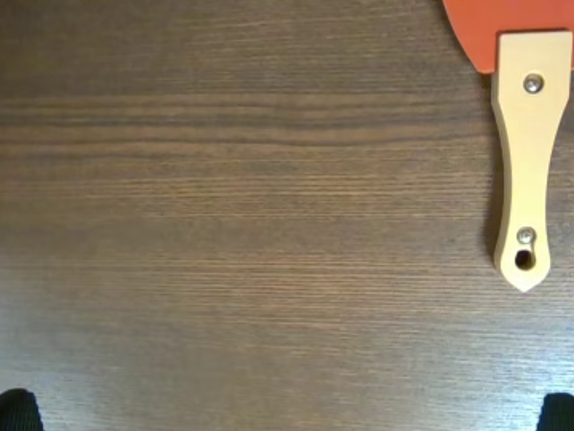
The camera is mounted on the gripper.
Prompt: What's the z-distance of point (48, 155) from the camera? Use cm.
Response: Depth: 32.0 cm.

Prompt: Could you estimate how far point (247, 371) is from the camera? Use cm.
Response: It's about 31.3 cm away.

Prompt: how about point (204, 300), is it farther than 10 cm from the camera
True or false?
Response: True.

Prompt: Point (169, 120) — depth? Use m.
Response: Close to 0.306 m.

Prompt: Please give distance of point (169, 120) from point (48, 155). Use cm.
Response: About 8.2 cm, straight-line.

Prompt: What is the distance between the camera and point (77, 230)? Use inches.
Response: 12.7 in from the camera.

